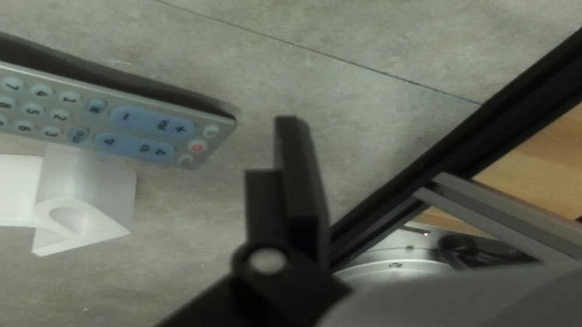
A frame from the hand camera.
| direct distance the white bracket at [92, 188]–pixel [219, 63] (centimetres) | 10 |
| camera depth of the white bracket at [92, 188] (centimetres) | 33 |
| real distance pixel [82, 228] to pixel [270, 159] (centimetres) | 11 |
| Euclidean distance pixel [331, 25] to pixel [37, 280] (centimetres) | 34 |
